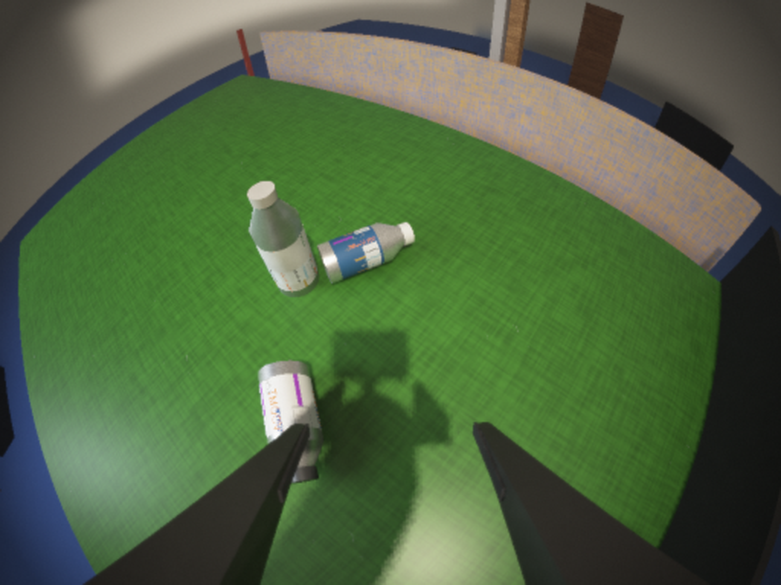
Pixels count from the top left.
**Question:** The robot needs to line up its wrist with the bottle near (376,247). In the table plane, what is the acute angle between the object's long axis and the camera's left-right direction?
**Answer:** 25°

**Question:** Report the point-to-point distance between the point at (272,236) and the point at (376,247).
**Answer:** 5.2 inches

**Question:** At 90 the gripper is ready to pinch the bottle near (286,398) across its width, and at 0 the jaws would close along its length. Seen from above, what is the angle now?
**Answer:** 74°

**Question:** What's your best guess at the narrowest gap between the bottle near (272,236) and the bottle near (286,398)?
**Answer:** 4.4 inches

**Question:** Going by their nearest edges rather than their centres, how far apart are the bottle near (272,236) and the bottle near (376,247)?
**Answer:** 0.4 inches

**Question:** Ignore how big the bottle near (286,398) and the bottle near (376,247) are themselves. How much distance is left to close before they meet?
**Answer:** 4.5 inches

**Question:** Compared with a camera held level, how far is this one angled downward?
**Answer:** 57°

